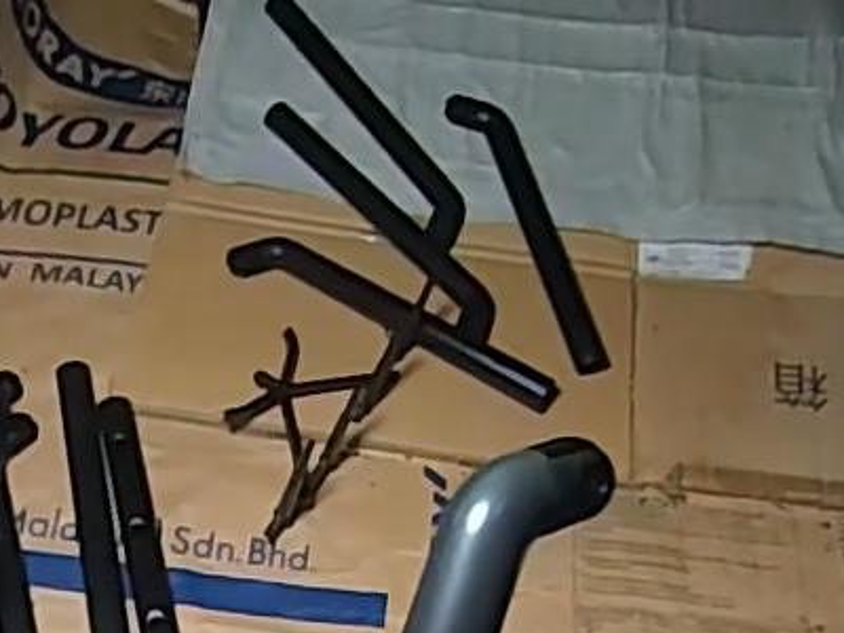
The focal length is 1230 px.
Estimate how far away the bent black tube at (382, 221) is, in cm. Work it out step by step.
Edges: (279, 104), (491, 330)
Actual span ≈ 22.6 cm
Span in the image = √((491 - 279)² + (330 - 104)²) = 310 px
Distance = focal length · actual span / span in the image = 1230 · 22.6 / 310 = 89.7 cm
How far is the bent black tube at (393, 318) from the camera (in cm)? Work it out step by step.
Edges: (235, 246), (558, 391)
Actual span ≈ 24.3 cm
Span in the image = √((558 - 235)² + (391 - 246)²) = 354 px
Distance = focal length · actual span / span in the image = 1230 · 24.3 / 354 = 84.4 cm
